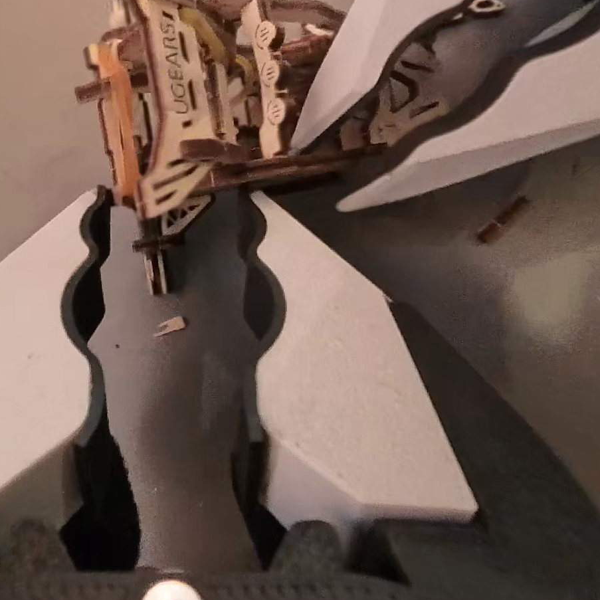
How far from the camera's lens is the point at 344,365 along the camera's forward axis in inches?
3.37

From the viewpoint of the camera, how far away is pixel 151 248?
14.8cm

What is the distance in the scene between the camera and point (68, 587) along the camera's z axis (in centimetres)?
5.0

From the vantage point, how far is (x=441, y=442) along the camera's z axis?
0.078 metres

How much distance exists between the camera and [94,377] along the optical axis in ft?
0.246
